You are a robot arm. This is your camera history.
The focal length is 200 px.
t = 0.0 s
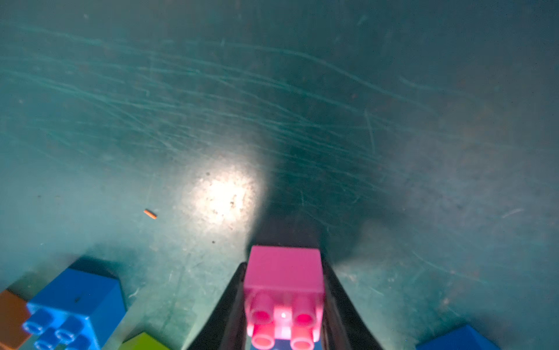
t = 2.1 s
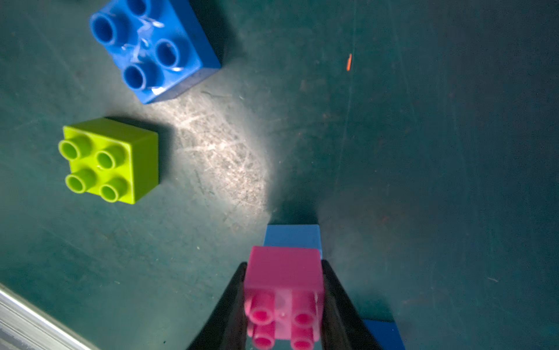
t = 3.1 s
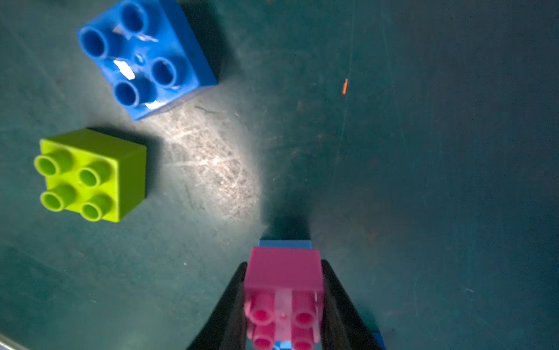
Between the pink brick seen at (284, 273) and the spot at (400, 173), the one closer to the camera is the pink brick seen at (284, 273).
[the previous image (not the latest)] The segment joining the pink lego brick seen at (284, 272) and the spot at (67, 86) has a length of 139 millimeters.
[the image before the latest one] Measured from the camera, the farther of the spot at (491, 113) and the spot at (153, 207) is the spot at (153, 207).
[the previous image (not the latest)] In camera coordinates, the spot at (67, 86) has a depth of 102 millimeters.
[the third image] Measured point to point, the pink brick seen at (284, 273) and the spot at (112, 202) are 84 millimeters apart.
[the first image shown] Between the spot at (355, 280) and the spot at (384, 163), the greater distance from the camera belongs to the spot at (355, 280).
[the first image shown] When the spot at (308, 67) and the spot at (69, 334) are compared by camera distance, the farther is the spot at (69, 334).
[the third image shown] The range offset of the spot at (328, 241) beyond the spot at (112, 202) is 28 millimeters.
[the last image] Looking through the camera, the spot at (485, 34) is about 81 millimeters away.
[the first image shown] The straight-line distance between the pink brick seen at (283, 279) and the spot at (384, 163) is 56 millimeters.
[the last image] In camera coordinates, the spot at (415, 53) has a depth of 84 millimeters.
